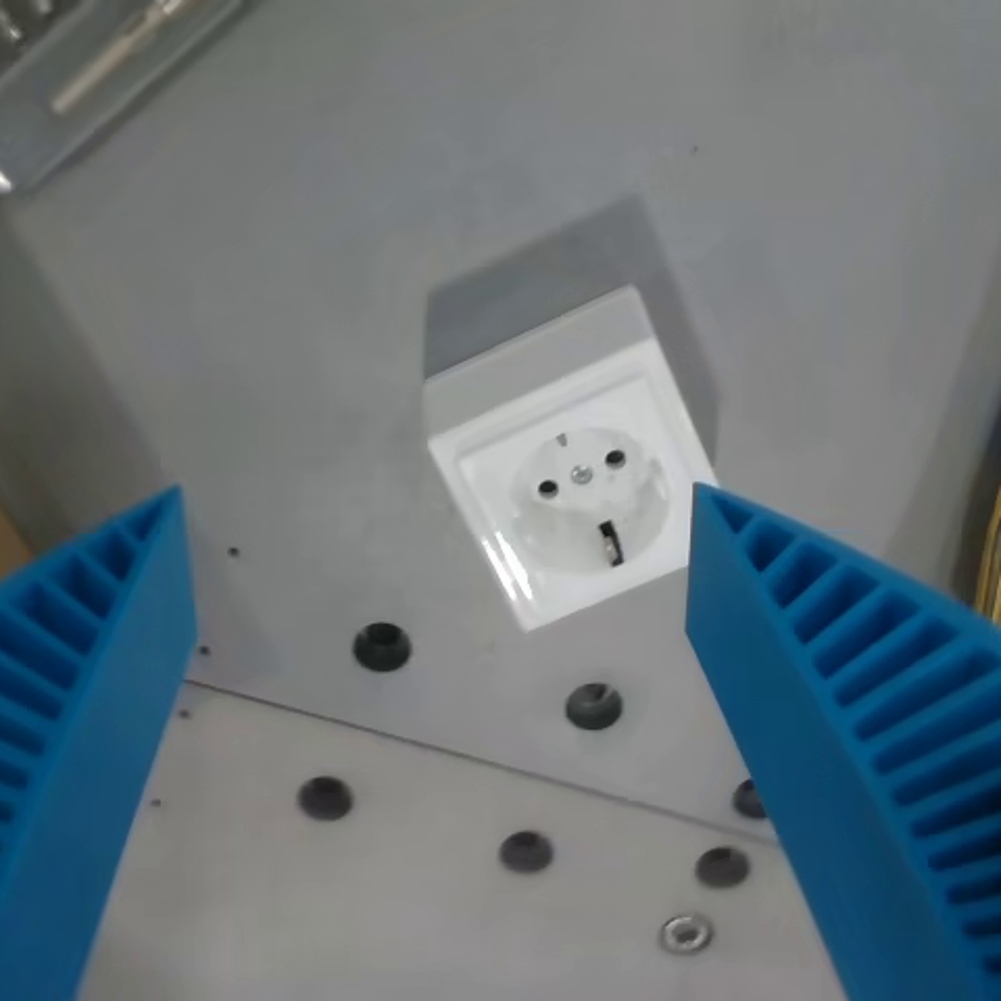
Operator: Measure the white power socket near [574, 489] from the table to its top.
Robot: about 1.9 inches
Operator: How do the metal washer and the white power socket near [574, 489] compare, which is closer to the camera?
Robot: the white power socket
